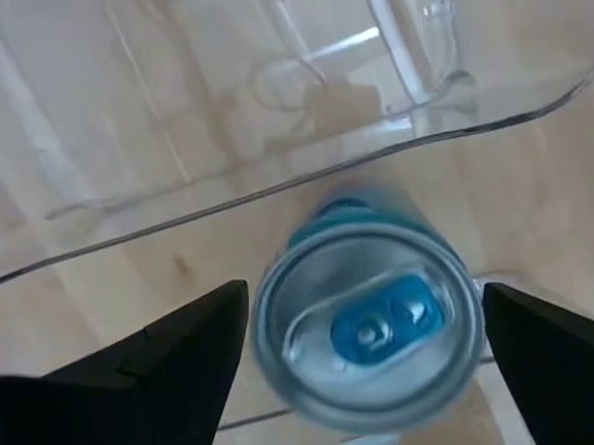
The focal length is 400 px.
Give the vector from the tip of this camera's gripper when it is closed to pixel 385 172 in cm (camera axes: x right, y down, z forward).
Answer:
(2.8, -4.6, 10.3)

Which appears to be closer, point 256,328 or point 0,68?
point 256,328

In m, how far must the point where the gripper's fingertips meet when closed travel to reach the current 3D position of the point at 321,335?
0.024

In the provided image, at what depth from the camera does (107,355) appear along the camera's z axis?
66mm

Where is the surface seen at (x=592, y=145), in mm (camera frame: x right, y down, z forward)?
(152, -40, 193)

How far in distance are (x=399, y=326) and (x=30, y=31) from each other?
239 millimetres

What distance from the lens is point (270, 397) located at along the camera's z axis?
25.6cm

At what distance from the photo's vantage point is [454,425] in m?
0.244

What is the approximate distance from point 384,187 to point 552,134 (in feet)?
0.296

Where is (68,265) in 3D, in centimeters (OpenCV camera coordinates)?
(-13.6, 2.6, 25.1)

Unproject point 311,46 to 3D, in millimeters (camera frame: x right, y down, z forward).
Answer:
(8, -88, 201)

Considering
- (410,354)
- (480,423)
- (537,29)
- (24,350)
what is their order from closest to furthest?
(410,354) < (537,29) < (480,423) < (24,350)

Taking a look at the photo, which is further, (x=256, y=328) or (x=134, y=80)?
(x=134, y=80)

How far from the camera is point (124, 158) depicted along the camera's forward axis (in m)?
0.229

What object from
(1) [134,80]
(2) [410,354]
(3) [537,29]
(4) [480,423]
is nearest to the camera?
(2) [410,354]

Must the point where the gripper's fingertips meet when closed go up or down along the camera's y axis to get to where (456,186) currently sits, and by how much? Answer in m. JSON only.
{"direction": "up", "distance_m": 0.039}

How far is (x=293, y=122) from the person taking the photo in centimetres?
21.1

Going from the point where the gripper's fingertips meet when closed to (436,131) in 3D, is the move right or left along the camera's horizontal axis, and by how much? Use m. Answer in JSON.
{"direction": "right", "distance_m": 0.053}

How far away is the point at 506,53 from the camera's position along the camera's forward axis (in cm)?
18.9

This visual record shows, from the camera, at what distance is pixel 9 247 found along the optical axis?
0.252 metres

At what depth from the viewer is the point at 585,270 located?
0.209 m

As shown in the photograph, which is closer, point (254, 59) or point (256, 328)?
point (256, 328)

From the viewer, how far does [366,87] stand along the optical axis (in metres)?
0.202

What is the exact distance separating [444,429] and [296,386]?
202 millimetres

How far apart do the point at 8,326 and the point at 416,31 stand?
0.983 ft

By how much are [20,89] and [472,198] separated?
0.249 m

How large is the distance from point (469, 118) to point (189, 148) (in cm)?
14.9
